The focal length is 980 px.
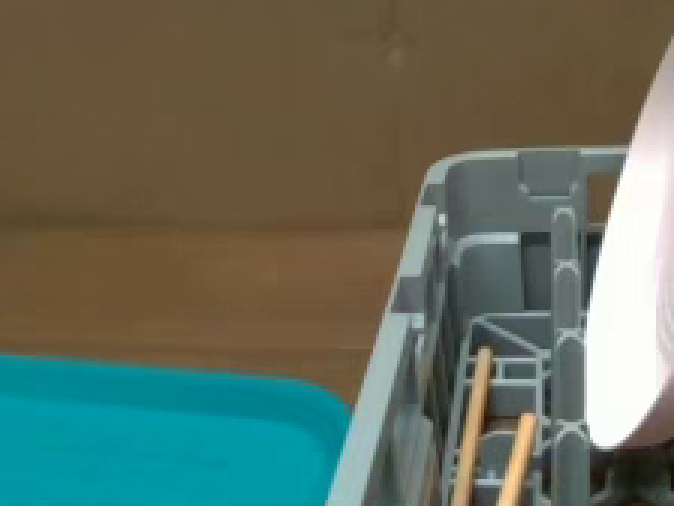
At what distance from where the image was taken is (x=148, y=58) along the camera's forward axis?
2.116 ft

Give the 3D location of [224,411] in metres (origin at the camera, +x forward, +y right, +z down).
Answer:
(0.464, -0.052, 0.074)

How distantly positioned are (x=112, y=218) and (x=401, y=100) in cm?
23.4

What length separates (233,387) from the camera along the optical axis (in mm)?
464

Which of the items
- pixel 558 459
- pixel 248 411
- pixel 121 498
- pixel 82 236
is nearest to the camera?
pixel 558 459

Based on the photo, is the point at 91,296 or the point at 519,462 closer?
the point at 519,462

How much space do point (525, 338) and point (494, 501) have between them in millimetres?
123

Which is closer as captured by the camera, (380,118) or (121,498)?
(121,498)

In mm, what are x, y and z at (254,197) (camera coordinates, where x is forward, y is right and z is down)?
(667, -54, -37)

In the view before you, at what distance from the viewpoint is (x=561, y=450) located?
0.270 metres

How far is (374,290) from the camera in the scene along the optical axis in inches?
22.42

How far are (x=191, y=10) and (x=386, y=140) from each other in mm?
146

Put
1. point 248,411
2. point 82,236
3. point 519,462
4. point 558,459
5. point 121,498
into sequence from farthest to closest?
point 82,236 > point 248,411 > point 121,498 > point 519,462 > point 558,459

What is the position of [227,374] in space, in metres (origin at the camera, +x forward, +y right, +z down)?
(0.470, -0.051, 0.058)

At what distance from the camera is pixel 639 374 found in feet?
1.159

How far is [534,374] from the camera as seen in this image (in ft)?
1.461

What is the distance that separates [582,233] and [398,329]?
0.172 meters

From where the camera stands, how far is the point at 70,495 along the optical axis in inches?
16.66

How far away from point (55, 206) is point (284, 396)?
0.334m

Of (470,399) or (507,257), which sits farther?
(507,257)

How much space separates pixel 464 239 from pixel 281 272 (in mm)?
164

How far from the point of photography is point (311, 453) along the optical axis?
0.428m

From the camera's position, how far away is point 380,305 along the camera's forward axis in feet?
1.801
